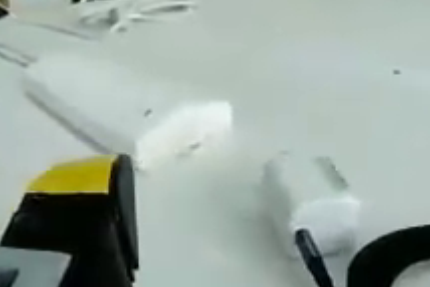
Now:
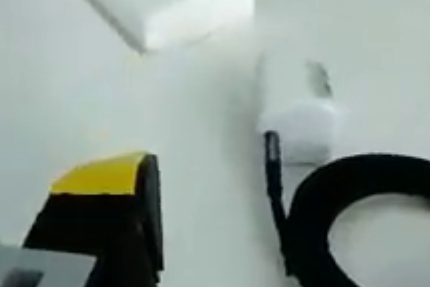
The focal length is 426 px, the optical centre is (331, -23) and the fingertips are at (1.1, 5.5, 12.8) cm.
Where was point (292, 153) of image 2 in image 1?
[324, 246]
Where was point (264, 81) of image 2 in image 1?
[281, 182]
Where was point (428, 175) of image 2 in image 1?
out of view
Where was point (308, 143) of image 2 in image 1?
[334, 235]
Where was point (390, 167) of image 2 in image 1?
[424, 237]
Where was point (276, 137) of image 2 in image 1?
[308, 234]
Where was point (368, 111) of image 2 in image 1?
[376, 197]
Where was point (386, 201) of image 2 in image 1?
[426, 267]
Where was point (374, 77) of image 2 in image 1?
[368, 166]
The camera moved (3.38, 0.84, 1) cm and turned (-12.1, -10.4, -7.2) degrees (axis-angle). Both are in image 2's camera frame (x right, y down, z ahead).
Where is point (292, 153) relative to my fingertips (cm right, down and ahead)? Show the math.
Match in image 1: (324, 246)
Lens distortion: noticeable, but triangulation still works here
Without the rotation = (324, 246) rotated by (12.1, 10.4, 7.2) degrees = (373, 137)
Parallax in x = 373 − 292 = 81 px
Pixels from centre = 373 − 331 = 42 px
Depth = (focal length × move right − pixels from centre × move ahead) ÷ parallax = (426 × 3.38 − 42 × 1) ÷ 81 = (1439.88 − 42) ÷ 81 = 1397.88 ÷ 81 = 17.3 cm
Right of the camera ≈ -1.7 cm
Down from the camera ≈ 7.7 cm
From the fingertips = (right, down, depth) − fingertips = (-1.7, 7.7, 17.3) − (1.1, 5.5, 12.8) = (-2.8, 2.2, 4.5) cm
If I closed now, would that point be between the fingertips? no
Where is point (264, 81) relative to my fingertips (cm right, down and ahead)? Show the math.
Match in image 1: (281, 182)
Lens distortion: noticeable, but triangulation still works here
Without the rotation = (281, 182) rotated by (12.1, 10.4, 7.2) degrees = (342, 76)
Parallax in x = 342 − 264 = 78 px
Pixels from centre = 342 − 331 = 11 px
Depth = (focal length × move right − pixels from centre × move ahead) ÷ parallax = (426 × 3.38 − 11 × 1) ÷ 78 = (1439.88 − 11) ÷ 78 = 1428.88 ÷ 78 = 18.3 cm
Right of the camera ≈ -3.0 cm
Down from the camera ≈ 4.6 cm
From the fingertips = (right, down, depth) − fingertips = (-3.0, 4.6, 18.3) − (1.1, 5.5, 12.8) = (-4.1, -0.9, 5.5) cm
If I closed now, would that point be between the fingertips? no
